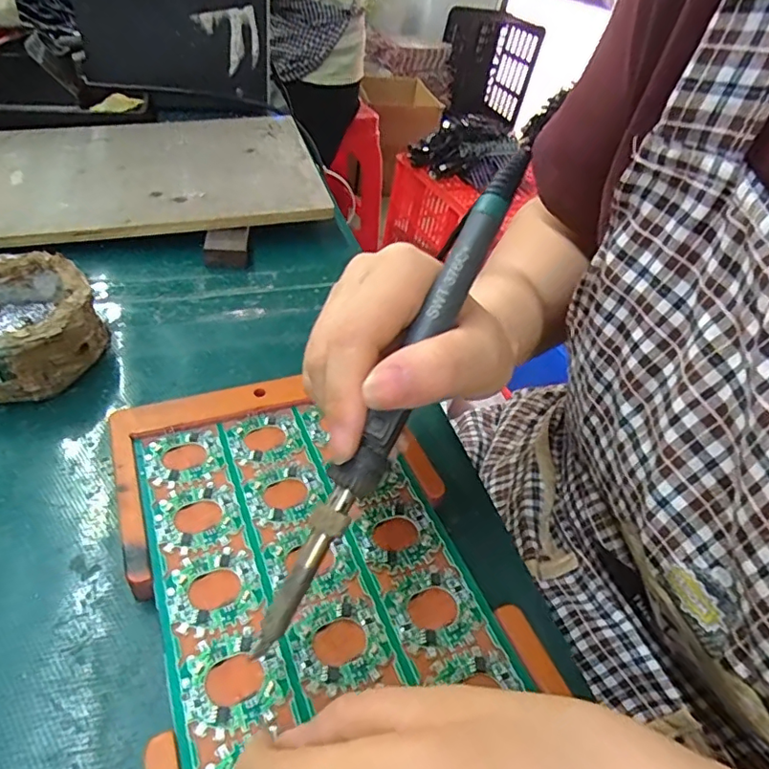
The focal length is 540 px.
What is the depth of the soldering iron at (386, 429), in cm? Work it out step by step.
Opposite edges: (529, 141), (263, 653)
Actual size across the line of sight ≈ 20.7 cm
Size in pixels = sqrt((529 - 263)^2 + (653 - 141)^2) = 577 px
Distance from the camera = focal length * actual size / size in pixels = 540 * 20.7 / 577 = 19.4 cm
